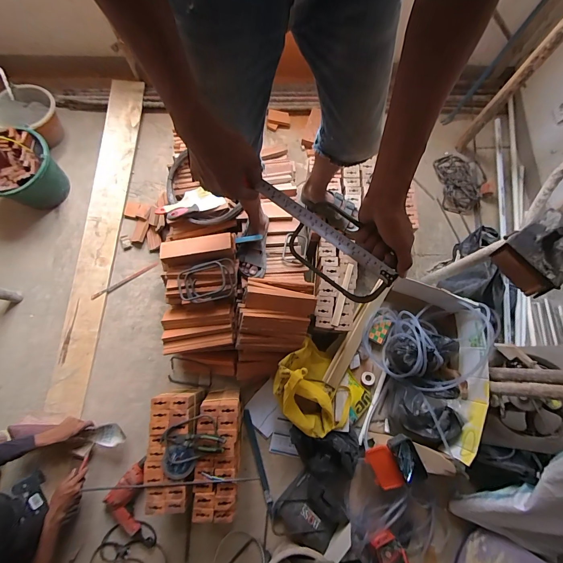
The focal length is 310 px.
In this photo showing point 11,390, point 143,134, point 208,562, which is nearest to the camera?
point 208,562

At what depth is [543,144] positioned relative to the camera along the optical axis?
1397 millimetres

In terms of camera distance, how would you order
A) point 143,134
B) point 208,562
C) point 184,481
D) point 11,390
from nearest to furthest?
1. point 184,481
2. point 208,562
3. point 11,390
4. point 143,134

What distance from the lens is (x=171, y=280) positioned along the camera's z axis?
3.340 ft

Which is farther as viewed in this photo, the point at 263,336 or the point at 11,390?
the point at 11,390

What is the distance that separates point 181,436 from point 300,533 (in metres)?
0.521

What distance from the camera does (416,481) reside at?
103.1cm

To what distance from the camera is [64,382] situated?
121.4 centimetres

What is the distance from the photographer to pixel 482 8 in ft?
1.025

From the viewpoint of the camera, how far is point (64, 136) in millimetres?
1445

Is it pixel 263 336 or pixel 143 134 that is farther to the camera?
pixel 143 134

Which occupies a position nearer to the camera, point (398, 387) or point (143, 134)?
point (398, 387)

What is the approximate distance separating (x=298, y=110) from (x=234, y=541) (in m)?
1.857

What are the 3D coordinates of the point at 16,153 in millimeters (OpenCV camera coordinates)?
(-1036, -499, 1217)

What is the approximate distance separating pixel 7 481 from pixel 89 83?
5.723ft

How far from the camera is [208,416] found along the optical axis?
3.307ft

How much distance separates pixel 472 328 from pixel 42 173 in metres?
1.762

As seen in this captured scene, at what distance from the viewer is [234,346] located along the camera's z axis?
3.605 feet

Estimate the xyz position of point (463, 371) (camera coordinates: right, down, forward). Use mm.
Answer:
(659, 326, 1123)

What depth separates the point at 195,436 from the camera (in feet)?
3.225

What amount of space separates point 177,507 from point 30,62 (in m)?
1.902

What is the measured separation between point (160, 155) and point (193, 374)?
40.53 inches

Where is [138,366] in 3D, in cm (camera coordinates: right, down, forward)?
(-57.2, 34.0, 124.5)
